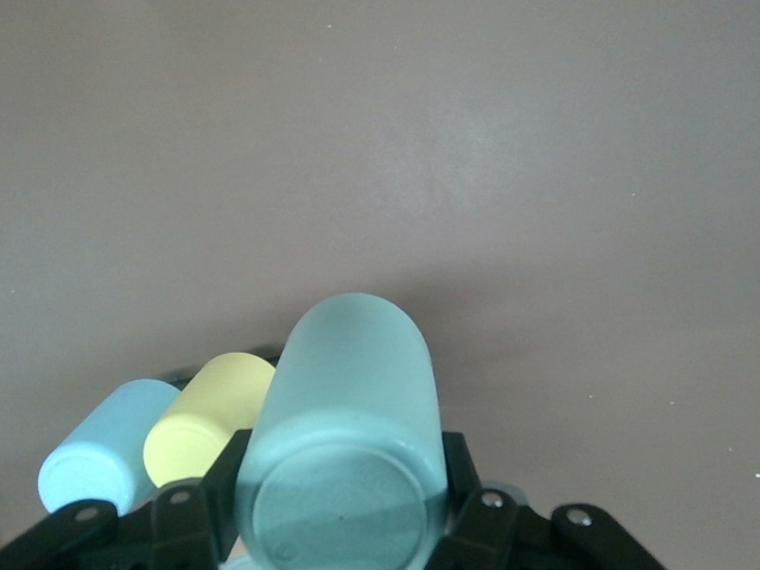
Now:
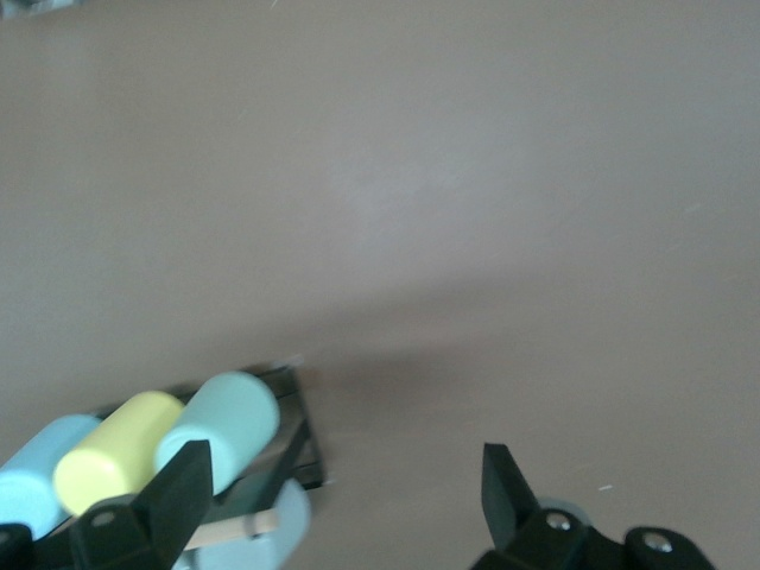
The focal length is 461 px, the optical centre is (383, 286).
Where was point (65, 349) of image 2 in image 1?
[123, 308]
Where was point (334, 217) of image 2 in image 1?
[437, 150]
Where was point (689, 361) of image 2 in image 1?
out of view
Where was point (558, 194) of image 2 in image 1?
[715, 117]
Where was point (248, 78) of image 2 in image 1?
out of view
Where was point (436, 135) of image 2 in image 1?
[564, 47]
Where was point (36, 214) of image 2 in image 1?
[88, 151]
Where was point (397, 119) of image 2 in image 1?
[516, 28]
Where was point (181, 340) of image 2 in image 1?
[254, 297]
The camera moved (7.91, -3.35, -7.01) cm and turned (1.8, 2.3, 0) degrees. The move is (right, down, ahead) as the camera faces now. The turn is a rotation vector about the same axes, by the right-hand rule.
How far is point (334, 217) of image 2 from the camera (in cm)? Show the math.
Same point in image 1: (437, 150)
Lens distortion: small
Without the rotation = (437, 150) rotated by (-1.8, -2.3, 0) degrees = (418, 166)
Parallax in x = 418 − 334 = 84 px
Pixels from centre = 418 − 383 = 35 px
Depth = (focal length × move right − pixels from centre × move ahead) / parallax = (461 × 7.91 − 35 × (-7.01)) / 84 = (3646.51 − (-245.35)) / 84 = 3891.86 / 84 = 46.3 cm
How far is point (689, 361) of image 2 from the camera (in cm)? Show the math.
Same point in image 1: out of view, so can't triangulate
Estimated depth ≈ 46.0 cm
